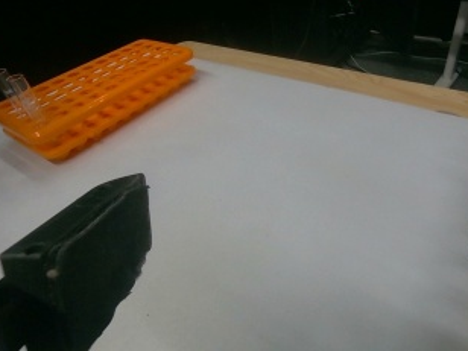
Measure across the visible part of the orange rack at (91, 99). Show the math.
Real size ≈ 23.5 cm
Opposite edges: (16, 138), (190, 58)
Size in the image = √((190 - 16)² + (138 - 58)²) = 192 px
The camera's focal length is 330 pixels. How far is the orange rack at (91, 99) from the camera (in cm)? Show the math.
Distance = focal length · real size / size in the image = 330 · 23.5 / 192 = 40.4 cm
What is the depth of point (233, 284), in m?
0.244
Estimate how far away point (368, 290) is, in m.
0.230
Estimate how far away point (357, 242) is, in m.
0.260
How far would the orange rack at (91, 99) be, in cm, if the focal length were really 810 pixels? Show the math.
Distance = focal length · real size / size in the image = 810 · 23.5 / 192 = 99.1 cm
